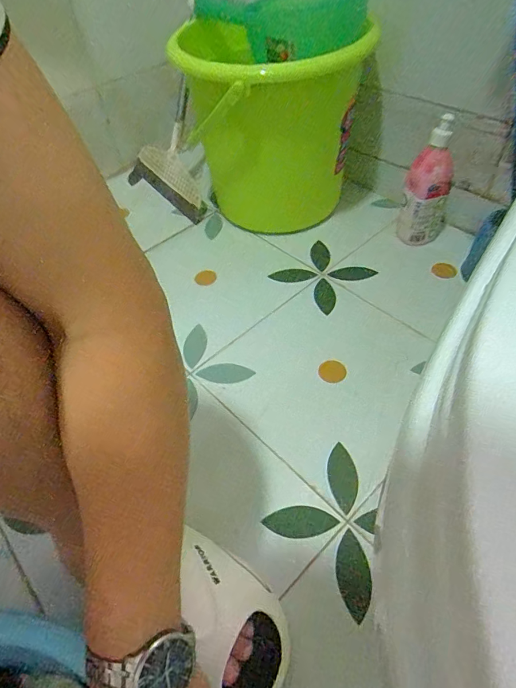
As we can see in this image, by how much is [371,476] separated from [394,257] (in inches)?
16.95

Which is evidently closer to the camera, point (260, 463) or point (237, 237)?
point (260, 463)

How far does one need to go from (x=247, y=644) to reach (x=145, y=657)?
6.80 inches

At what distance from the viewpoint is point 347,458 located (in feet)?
1.75

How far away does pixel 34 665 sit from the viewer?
0.37 m

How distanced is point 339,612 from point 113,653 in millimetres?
263

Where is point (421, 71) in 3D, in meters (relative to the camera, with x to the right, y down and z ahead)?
(0.234, -0.391, 0.601)

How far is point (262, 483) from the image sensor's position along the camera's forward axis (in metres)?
0.52

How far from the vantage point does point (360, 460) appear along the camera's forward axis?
0.53m

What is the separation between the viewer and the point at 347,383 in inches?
24.00

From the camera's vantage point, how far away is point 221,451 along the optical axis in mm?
550

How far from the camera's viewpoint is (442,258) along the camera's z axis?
0.75m

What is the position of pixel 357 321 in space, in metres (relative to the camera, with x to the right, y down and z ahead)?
(0.162, -0.037, 0.682)

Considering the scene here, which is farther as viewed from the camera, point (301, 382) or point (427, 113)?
point (427, 113)

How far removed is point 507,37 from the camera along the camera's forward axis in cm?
48.3

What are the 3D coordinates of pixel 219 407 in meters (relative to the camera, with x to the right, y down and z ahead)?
(-0.054, 0.089, 0.591)

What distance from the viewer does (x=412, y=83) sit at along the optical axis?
65.0 centimetres

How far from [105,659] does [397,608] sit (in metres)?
0.29

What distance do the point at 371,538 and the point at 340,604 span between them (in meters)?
0.08

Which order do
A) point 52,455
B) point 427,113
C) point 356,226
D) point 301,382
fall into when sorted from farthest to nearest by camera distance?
point 356,226 → point 427,113 → point 301,382 → point 52,455

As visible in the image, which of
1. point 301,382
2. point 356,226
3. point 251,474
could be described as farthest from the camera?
point 356,226

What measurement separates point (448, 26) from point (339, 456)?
51.2 centimetres

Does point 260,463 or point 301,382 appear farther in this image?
point 301,382
